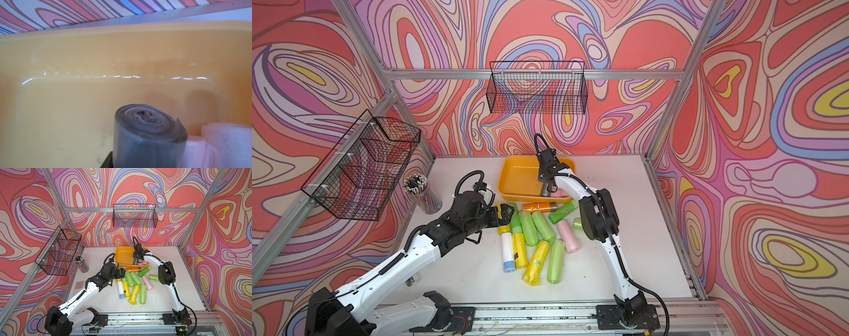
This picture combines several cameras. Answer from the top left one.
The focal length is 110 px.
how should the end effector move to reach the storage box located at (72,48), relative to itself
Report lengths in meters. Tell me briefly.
Head 0.078m to the left, 0.076m up and 0.074m forward.
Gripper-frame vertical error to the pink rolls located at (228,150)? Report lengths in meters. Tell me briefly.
0.003m up in the wrist view.
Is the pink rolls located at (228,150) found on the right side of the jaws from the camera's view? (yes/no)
yes
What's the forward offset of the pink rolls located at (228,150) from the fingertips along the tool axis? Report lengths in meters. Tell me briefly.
Estimated 0.006m.
